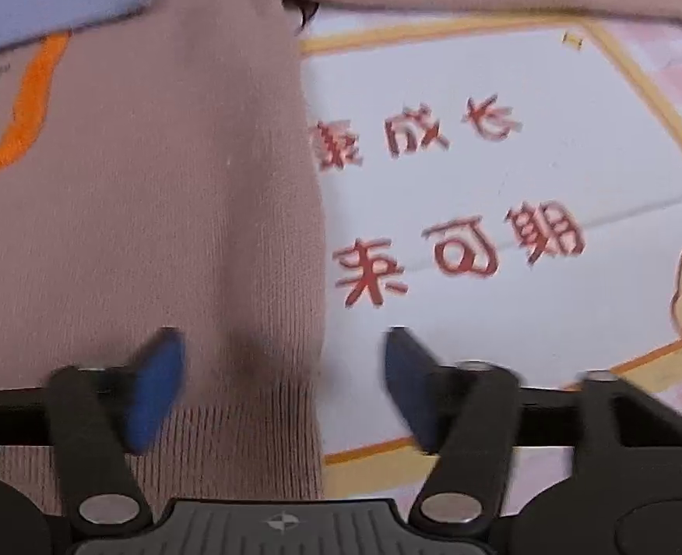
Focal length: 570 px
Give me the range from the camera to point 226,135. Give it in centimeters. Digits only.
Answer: 23.0
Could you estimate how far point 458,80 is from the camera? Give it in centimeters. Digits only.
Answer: 26.3
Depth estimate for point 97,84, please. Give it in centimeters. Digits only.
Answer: 25.1
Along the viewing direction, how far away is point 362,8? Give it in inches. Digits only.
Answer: 11.6
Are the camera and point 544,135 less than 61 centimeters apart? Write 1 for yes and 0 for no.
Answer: 1
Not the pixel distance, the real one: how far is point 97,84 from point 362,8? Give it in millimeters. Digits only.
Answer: 148
